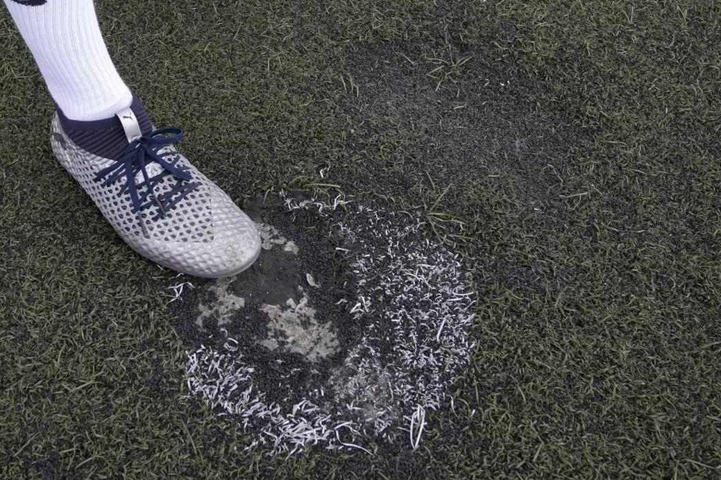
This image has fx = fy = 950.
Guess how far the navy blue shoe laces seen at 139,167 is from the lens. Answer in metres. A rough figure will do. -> Approximately 0.97 m.
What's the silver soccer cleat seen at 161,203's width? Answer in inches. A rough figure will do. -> Roughly 4 in.
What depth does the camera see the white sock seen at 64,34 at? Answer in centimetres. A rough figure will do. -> Its depth is about 92 cm.
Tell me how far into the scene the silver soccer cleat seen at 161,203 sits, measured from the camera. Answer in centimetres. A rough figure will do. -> I'd say 95 cm.
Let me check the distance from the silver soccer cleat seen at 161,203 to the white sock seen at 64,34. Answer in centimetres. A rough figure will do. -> Looks like 19 cm.
